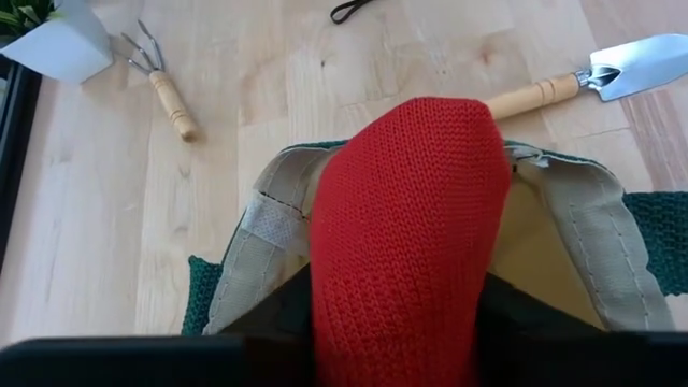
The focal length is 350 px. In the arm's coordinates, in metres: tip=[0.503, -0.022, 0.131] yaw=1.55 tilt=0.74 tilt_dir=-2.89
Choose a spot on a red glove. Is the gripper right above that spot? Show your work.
Red glove: pixel (403, 227)
Where the gripper would land: (378, 257)
Gap right in the picture ≈ 0.012 m
Gap up in the picture ≈ -0.003 m
Picture right, in the arm's axes = (cos(yaw), sin(yaw)) = (cos(1.55), sin(1.55)) = (0.021, 1.000)
Picture up, in the arm's axes = (-sin(yaw), cos(yaw)) = (-1.000, 0.021)
Move = gap right × picture right + gap up × picture up = 0.012 × (0.021, 1.000) + (-0.003) × (-1.000, 0.021) = (0.003, 0.012) m
Goal = tip + move = (0.503, -0.022) + (0.003, 0.012) = (0.506, -0.010) m
Distance to move = √(0.003² + 0.012²) = 0.012 m
Lined up (within 0.02 m)? 0.012 < 0.02, so yes
